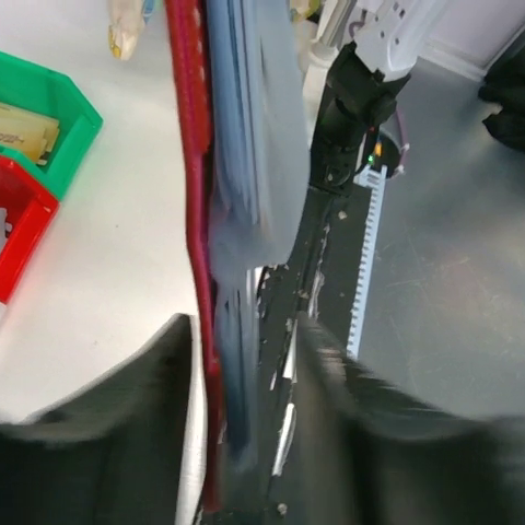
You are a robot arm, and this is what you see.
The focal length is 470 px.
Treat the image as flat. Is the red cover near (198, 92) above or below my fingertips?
The red cover near (198, 92) appears above the fingertips in the image.
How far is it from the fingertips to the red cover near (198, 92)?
Something like 8.3 cm.
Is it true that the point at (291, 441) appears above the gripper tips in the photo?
No.
